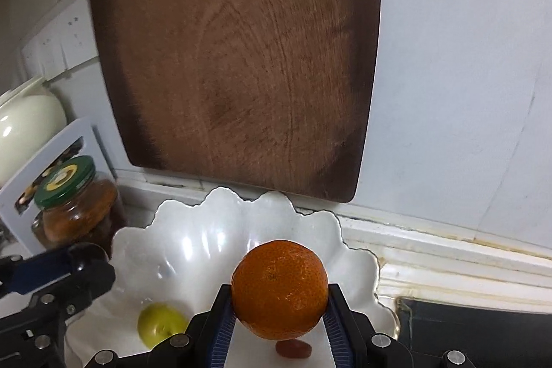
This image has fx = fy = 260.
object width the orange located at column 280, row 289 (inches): 1.6
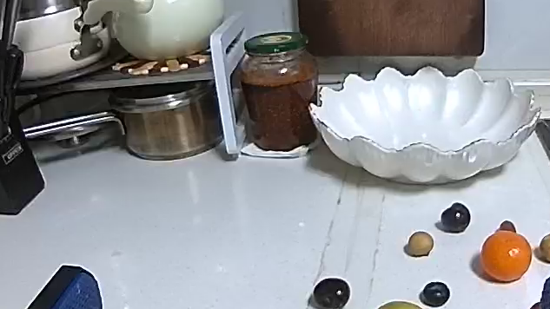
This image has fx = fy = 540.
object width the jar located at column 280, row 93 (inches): 3.7
